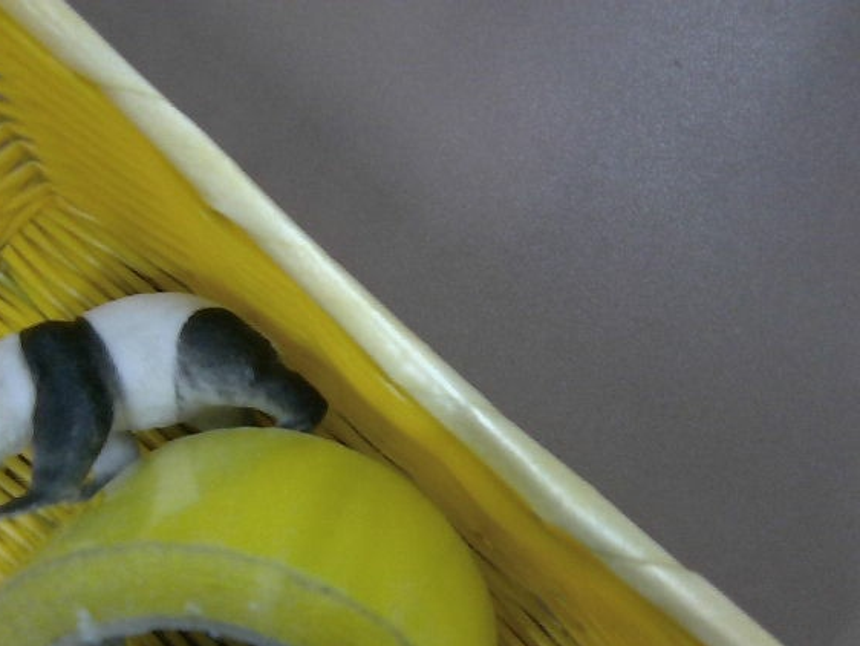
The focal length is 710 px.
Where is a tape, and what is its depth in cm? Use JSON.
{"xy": [273, 539], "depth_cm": 11.5}
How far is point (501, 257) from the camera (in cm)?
20.1
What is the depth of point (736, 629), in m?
0.126
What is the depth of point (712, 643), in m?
0.126
